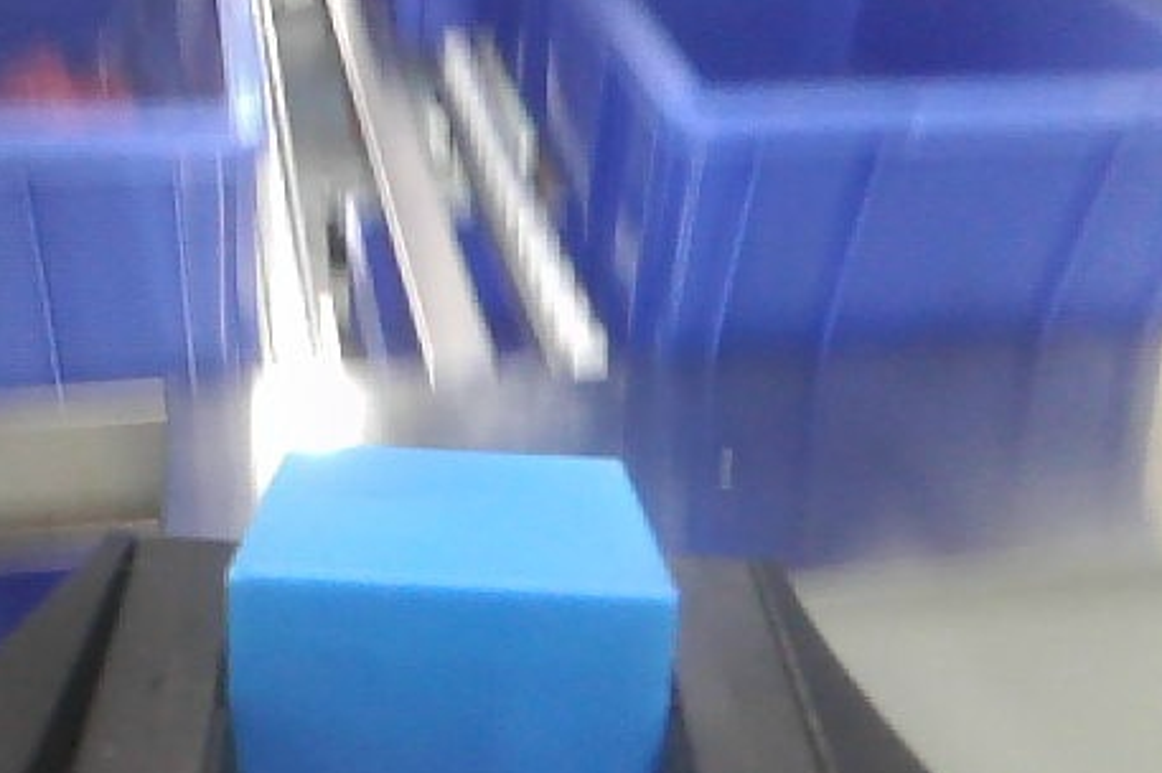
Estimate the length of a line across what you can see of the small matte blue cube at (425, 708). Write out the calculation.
True size ≈ 3.4 cm
Edges: (233, 698), (665, 721)
Apparent size = sqrt((665 - 233)^2 + (721 - 698)^2) = 433 px
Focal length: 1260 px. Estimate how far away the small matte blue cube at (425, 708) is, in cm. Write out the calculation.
Depth = focal length * true size / apparent size = 1260 * 3.4 / 433 = 9.9 cm
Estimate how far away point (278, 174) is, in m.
0.880
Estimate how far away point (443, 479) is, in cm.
11.5
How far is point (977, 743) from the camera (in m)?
0.428
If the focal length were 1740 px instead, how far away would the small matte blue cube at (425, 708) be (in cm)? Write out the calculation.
Depth = focal length * true size / apparent size = 1740 * 3.4 / 433 = 13.7 cm
